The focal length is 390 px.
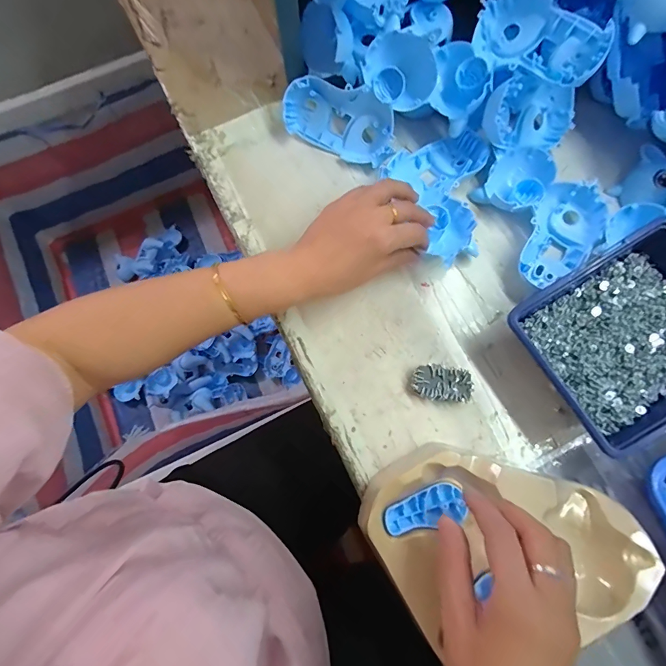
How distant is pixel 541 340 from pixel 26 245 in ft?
4.169

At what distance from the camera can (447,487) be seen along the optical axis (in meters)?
0.330

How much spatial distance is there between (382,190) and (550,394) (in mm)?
248

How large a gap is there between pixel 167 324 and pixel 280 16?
307mm

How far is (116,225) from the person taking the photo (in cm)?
118.8

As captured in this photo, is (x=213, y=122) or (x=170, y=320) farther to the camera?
(x=213, y=122)

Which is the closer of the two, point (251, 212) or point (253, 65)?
point (251, 212)

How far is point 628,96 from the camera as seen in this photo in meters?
0.386

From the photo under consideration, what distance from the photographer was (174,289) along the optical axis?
1.030ft

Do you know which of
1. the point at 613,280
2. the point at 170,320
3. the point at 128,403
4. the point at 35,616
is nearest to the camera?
the point at 35,616

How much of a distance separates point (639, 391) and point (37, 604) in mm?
430

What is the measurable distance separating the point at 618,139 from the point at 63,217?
1.272 meters

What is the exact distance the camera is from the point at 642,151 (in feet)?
1.364

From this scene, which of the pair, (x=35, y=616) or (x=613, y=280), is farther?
(x=613, y=280)

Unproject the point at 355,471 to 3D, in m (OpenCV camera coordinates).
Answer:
(0.020, 0.127, 0.354)

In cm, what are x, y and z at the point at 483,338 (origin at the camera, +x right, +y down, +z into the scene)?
(14.9, 0.5, 38.5)

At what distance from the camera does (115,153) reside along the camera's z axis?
0.984 metres

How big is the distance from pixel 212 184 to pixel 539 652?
46.8cm

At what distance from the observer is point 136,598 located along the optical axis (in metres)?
0.188

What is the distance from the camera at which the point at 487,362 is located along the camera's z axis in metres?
0.379

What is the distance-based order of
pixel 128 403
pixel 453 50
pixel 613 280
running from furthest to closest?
pixel 128 403 > pixel 453 50 > pixel 613 280

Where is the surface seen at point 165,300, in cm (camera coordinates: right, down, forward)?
(-13.5, -2.6, 31.2)

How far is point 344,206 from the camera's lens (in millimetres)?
340
